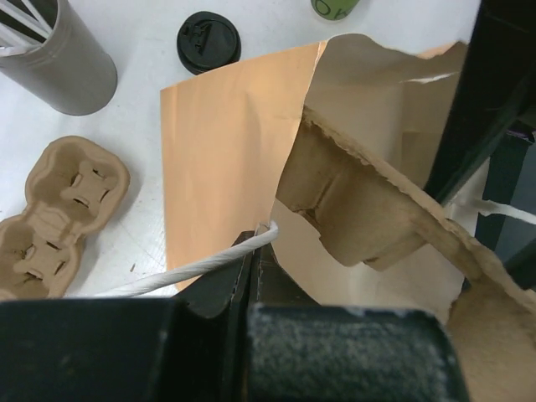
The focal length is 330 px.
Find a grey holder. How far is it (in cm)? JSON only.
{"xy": [69, 71], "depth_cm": 34.9}
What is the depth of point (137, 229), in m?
0.447
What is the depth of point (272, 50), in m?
0.482
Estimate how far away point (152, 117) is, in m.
0.458
